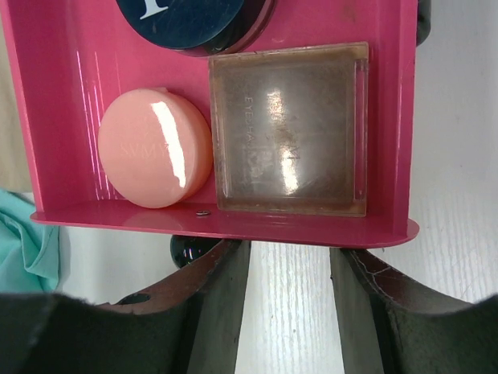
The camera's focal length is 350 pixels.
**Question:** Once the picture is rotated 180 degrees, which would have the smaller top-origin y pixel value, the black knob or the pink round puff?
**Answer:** The black knob.

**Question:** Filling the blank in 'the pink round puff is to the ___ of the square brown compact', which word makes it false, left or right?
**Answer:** Right.

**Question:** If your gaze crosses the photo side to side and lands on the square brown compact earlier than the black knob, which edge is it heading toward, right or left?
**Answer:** Left.

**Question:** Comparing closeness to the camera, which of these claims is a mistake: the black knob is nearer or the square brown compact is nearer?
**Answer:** The black knob is nearer.

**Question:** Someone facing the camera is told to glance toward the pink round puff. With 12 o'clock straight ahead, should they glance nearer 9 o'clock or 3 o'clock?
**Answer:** 3 o'clock.

